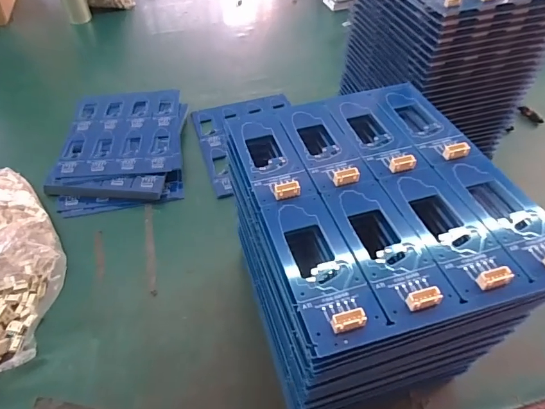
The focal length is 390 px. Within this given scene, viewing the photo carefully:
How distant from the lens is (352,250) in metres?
0.23

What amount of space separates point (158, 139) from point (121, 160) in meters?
0.06

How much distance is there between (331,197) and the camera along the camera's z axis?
10.11 inches

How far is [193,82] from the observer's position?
27.05 inches

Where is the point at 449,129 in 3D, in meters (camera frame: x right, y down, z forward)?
(0.130, -0.057, 0.299)

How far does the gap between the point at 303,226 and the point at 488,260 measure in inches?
4.01

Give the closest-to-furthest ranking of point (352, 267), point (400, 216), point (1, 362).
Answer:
point (352, 267)
point (400, 216)
point (1, 362)

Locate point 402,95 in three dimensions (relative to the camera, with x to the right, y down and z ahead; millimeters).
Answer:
(107, -92, 330)

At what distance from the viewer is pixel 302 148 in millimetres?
287

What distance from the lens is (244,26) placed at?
82.6 cm

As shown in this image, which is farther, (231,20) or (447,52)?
(231,20)

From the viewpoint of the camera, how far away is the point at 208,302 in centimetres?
43.4

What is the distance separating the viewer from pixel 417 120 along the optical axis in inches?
12.18

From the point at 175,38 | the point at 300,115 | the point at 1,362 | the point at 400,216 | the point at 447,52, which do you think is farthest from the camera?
the point at 175,38

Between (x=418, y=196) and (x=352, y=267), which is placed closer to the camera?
(x=352, y=267)

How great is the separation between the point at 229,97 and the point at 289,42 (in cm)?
20.0

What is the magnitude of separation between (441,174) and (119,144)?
440mm

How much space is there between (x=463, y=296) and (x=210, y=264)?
297mm

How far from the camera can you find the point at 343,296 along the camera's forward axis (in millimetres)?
212

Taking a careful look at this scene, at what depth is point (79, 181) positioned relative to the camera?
0.51 meters

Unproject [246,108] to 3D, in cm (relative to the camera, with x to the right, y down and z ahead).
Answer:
(-4.5, -16.0, 63.8)

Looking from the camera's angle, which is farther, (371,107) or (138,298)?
(138,298)

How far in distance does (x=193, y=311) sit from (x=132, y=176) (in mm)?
202
